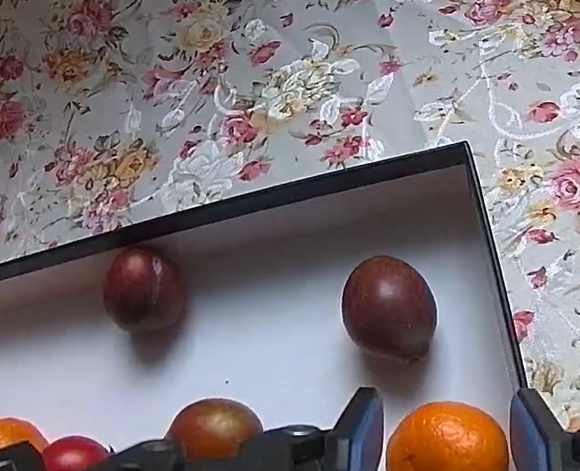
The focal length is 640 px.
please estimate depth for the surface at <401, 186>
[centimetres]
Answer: Approximately 24.0 cm.
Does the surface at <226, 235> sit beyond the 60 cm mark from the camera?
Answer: No
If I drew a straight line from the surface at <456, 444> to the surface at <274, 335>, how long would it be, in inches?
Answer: Best guess: 3.7 in.
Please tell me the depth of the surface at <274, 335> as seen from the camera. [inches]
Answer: I'd estimate 10.1 in.
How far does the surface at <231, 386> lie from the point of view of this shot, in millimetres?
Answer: 255 mm.
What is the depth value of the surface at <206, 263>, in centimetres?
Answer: Maybe 28.0 cm.
